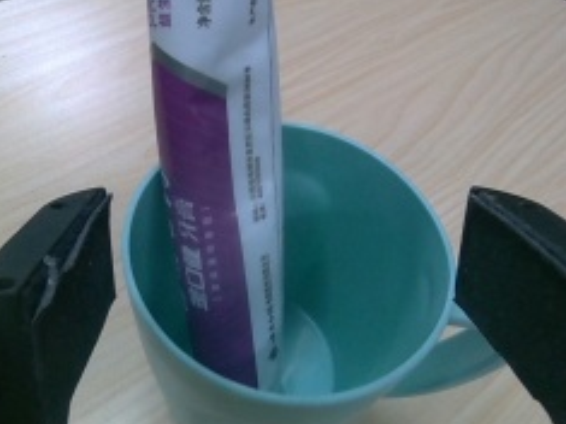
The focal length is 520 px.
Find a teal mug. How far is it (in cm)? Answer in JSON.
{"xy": [302, 379], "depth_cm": 20.8}
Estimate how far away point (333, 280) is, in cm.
19.9
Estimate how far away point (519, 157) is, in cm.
30.7
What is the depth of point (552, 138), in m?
0.32
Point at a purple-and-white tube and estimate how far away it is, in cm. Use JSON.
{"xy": [215, 140], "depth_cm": 13.4}
